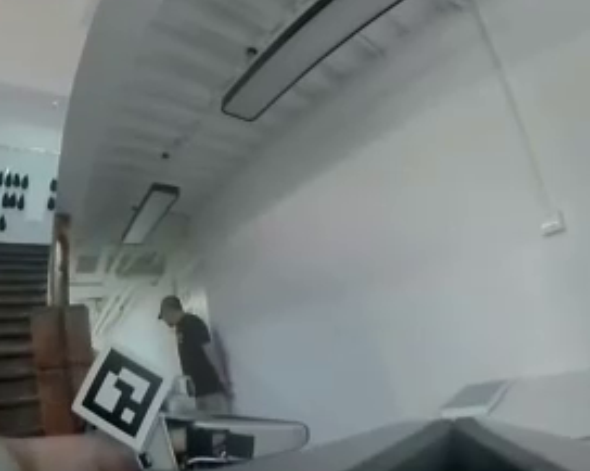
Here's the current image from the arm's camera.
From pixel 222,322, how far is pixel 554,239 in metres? 2.77
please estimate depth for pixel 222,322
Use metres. 3.07
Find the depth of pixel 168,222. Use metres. 3.98
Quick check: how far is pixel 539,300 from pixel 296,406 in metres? 1.74
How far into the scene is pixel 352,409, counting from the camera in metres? 1.71
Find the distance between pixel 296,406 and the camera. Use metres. 2.13
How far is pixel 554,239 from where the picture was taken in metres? 0.92
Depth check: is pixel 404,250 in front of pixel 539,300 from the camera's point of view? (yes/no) No
